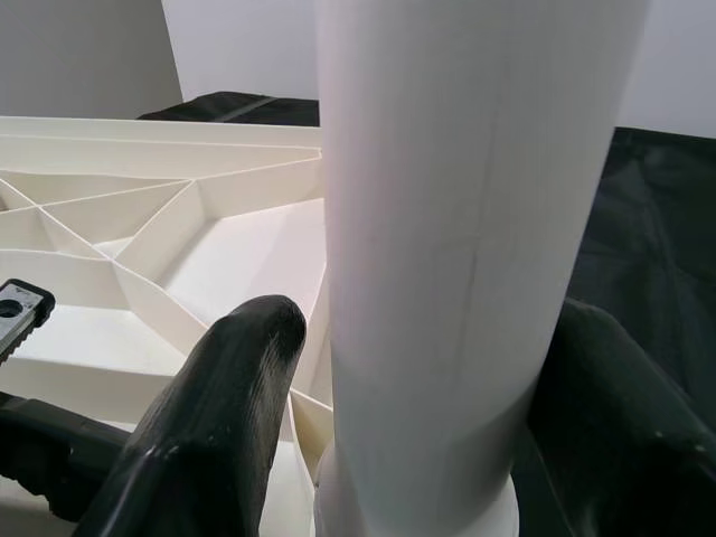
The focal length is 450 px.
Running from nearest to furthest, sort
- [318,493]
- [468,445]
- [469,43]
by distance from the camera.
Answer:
[469,43] < [468,445] < [318,493]

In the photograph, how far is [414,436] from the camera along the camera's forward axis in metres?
0.07

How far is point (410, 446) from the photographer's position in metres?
0.07

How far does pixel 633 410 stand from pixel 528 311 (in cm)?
1.8

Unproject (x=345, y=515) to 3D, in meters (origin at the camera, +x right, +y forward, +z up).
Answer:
(-0.003, 0.089, -0.050)

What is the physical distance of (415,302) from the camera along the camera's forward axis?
0.197 feet

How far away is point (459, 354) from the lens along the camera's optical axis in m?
0.06

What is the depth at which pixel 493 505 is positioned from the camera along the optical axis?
85 millimetres

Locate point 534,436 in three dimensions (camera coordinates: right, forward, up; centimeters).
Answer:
(2.9, 7.6, -2.9)

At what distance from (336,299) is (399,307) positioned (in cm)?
1.4

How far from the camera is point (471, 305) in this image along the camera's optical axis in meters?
0.06

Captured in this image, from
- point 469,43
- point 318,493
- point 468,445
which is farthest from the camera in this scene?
point 318,493

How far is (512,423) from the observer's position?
0.07 metres

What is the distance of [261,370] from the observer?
0.225 feet

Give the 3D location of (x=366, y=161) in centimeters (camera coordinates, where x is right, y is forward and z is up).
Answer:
(0.1, 5.7, 1.3)

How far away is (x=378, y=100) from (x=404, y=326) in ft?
0.10

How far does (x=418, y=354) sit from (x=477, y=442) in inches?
0.80

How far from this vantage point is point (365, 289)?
0.06 meters

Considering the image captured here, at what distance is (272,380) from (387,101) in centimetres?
4.6

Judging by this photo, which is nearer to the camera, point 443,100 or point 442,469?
point 443,100

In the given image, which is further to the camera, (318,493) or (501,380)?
(318,493)

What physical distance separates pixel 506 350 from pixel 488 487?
0.03m

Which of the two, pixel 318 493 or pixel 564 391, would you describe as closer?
pixel 564 391
